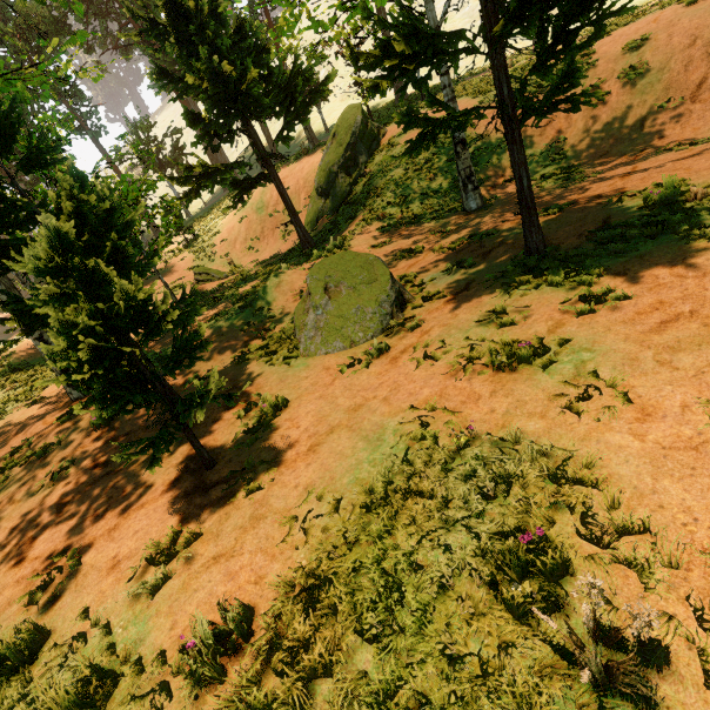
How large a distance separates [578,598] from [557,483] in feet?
3.11

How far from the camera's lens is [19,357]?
62.6 feet

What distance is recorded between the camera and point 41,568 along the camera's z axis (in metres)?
5.02

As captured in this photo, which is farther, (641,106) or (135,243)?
(641,106)

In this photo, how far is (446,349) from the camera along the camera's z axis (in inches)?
236

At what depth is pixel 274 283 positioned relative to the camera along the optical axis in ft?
38.0

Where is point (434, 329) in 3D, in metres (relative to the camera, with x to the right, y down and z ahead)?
(1.42, -0.45, 6.82)

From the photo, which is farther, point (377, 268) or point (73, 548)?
point (377, 268)

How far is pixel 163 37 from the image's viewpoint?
15.1 meters

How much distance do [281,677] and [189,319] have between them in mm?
6580

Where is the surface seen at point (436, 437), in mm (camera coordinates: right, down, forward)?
(938, 956, 4334)

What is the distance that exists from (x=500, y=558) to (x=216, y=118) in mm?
17101

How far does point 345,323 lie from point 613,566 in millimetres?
5916

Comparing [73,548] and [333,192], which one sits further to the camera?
[333,192]

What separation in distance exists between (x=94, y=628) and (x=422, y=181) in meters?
16.6

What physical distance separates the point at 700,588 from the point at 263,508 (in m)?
3.83

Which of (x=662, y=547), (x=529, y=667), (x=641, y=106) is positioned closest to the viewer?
(x=529, y=667)

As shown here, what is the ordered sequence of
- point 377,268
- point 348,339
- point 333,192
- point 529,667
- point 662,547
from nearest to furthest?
point 529,667 → point 662,547 → point 348,339 → point 377,268 → point 333,192

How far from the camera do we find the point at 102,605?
400 cm

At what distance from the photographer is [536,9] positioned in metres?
5.63

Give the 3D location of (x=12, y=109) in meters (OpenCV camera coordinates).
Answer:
(-5.44, -3.89, 5.94)

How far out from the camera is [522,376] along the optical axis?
473cm

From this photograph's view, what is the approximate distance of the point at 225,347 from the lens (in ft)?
33.5
